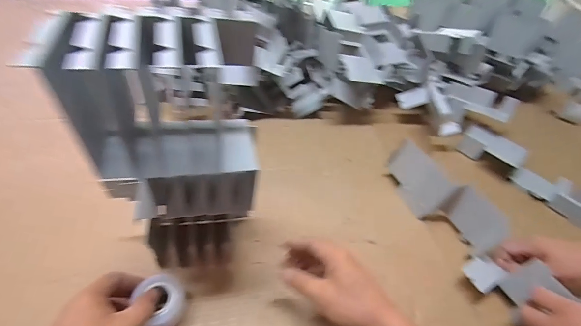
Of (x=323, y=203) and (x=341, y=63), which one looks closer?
(x=323, y=203)

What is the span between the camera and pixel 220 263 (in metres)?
0.43

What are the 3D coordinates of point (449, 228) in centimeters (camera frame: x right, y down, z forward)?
(26.5, 11.0, 50.0)

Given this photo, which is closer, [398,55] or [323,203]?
[323,203]

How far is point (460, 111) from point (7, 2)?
51.56 inches

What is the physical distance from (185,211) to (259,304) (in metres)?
0.18

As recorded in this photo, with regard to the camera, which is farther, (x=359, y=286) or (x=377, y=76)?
(x=377, y=76)

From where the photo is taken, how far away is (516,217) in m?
0.59

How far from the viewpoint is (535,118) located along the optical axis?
0.83 meters

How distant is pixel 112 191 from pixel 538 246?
587mm

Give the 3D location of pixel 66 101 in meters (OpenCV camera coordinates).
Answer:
(-0.148, -0.041, 0.197)

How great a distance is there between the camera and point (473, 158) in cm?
62.3

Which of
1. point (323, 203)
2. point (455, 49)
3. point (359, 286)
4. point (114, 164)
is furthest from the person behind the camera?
point (455, 49)

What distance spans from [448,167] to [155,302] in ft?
2.04

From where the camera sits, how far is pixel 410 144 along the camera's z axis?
0.53 m

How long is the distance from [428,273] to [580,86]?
775 millimetres

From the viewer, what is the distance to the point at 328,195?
52.0cm

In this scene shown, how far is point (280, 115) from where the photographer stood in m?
0.64

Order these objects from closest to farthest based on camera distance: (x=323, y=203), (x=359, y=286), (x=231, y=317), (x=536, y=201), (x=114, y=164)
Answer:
(x=114, y=164), (x=359, y=286), (x=231, y=317), (x=323, y=203), (x=536, y=201)

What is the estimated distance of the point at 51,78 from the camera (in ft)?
0.60

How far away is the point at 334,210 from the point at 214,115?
0.31 m

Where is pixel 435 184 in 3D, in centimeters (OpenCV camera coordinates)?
(24.3, 3.7, 50.1)

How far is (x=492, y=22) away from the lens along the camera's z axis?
733 mm
